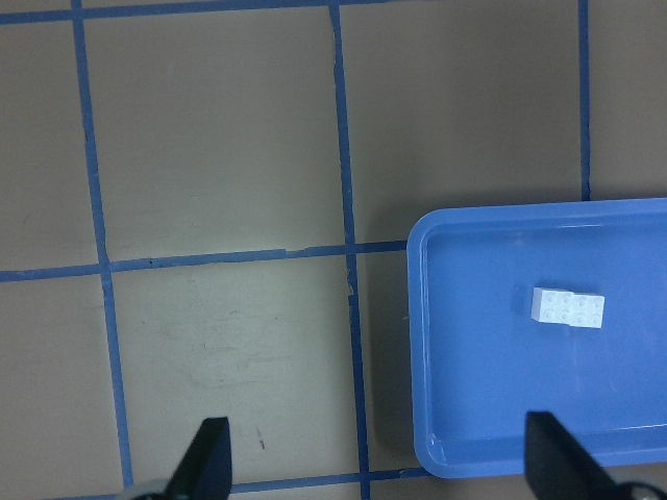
Work out how far the spot at pixel <327, 294> is from the camera's viewpoint.
Answer: 48.4 centimetres.
Checking: how far is the spot at pixel <222, 119> from my camera right now?
Answer: 46.5 centimetres.
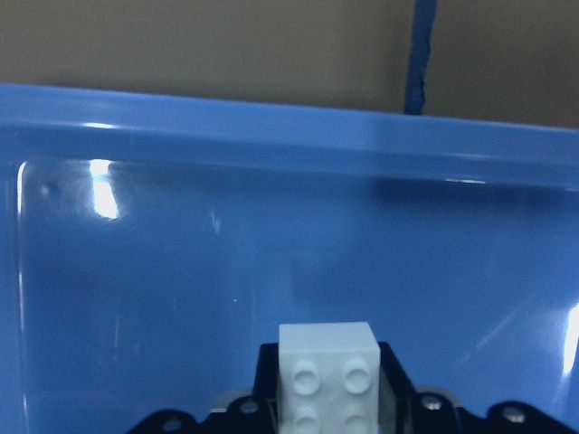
Work out how far the spot at pixel <89, 372> is from the camera's viewpoint.
Answer: 19.1 centimetres.
Checking: how far is the spot at pixel <408, 136> from my camera right now?
Answer: 15.6 centimetres.
